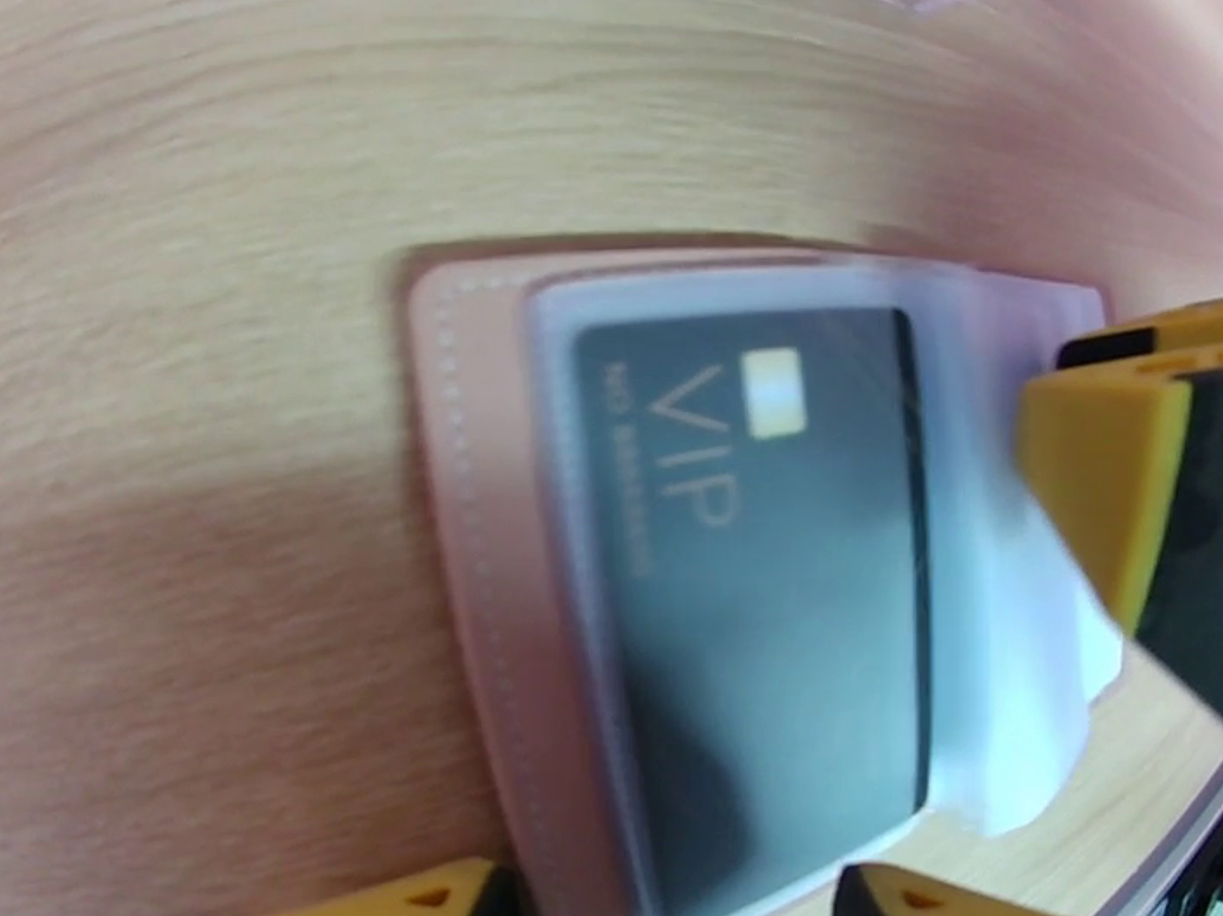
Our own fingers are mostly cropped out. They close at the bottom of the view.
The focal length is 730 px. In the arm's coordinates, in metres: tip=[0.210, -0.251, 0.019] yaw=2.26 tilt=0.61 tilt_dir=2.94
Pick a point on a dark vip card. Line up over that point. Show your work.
Dark vip card: at (752, 459)
Spot straight below the gripper: (650, 867)
Error right in the image ≈ 0.014 m
Error up in the image ≈ 0.057 m
Image right, in the arm's axes = (cos(yaw), sin(yaw)) = (cos(2.26), sin(2.26)) = (-0.636, 0.772)
Image up, in the arm's axes = (-sin(yaw), cos(yaw)) = (-0.772, -0.636)
Move = error right × image right + error up × image up = 0.014 × (-0.636, 0.772) + 0.057 × (-0.772, -0.636) = (-0.053, -0.025) m
New position = tip + move = (0.210, -0.251) + (-0.053, -0.025) = (0.157, -0.276) m
Length of the move = √((-0.053)² + (-0.025)²) = 0.059 m
Lined up before the move (within 0.02 m)? 0.059 ≥ 0.02, so no
